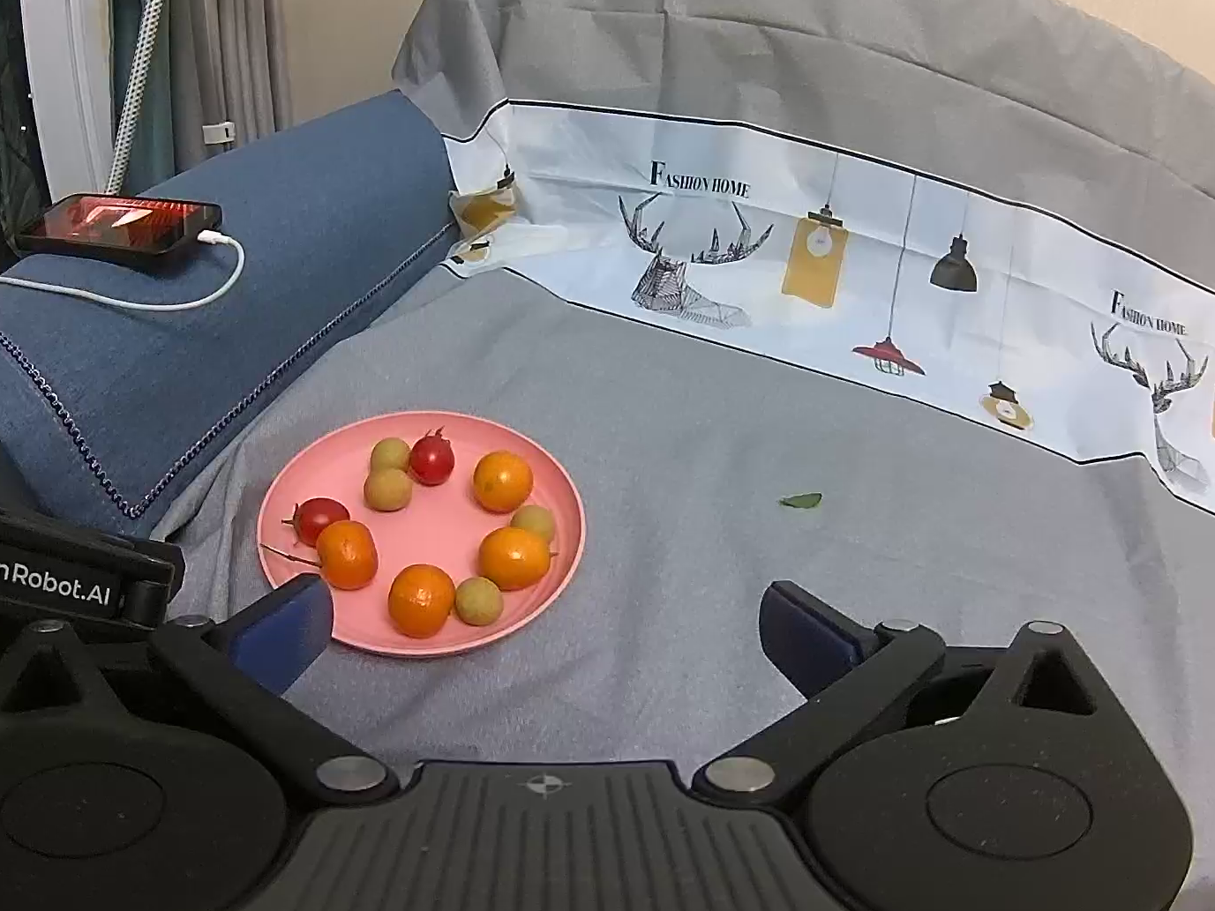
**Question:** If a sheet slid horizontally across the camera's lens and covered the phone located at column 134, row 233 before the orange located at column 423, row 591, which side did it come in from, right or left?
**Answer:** left

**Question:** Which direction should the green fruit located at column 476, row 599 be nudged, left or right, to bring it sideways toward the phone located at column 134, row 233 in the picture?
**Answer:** left

